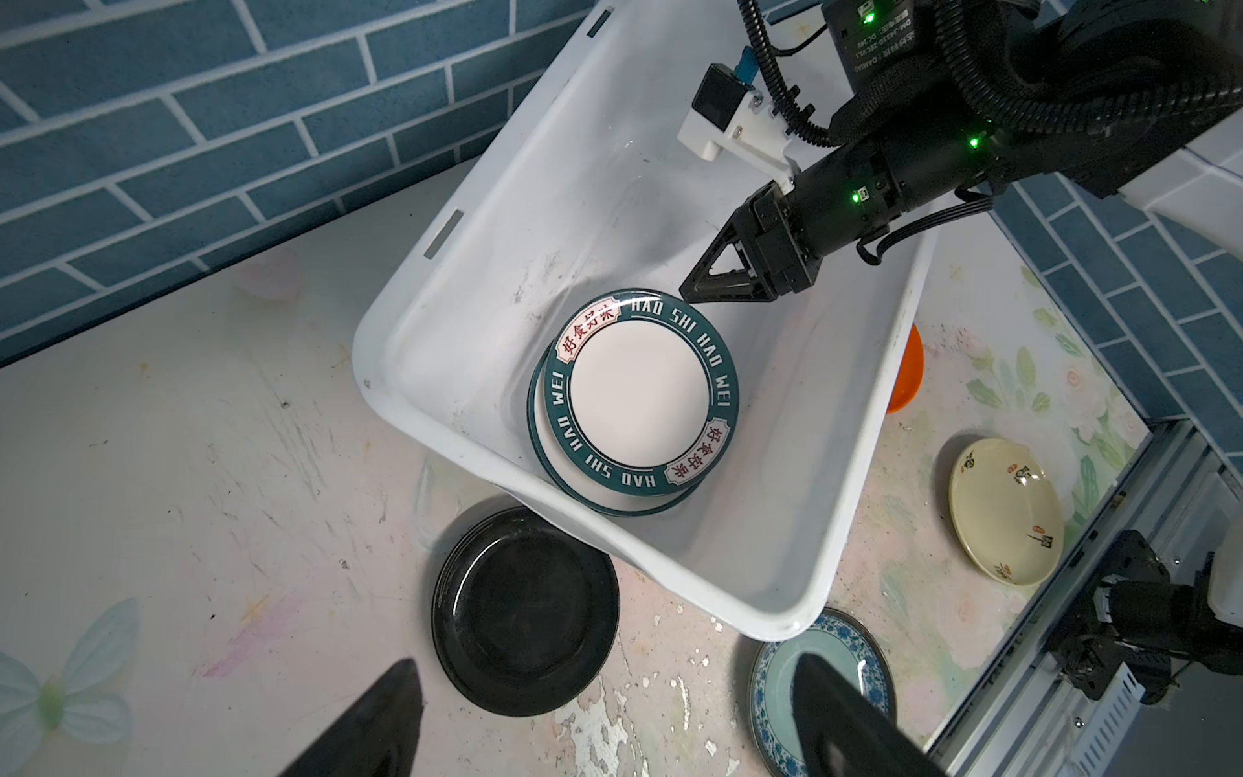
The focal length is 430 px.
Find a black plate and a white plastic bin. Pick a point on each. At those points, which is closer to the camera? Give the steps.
Black plate: at (524, 600), depth ≈ 36.1 cm
White plastic bin: at (593, 208), depth ≈ 44.6 cm
Compare the depths: 36.1 < 44.6
Closer: black plate
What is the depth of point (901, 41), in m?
0.21
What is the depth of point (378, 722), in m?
0.07
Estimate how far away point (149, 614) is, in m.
0.32
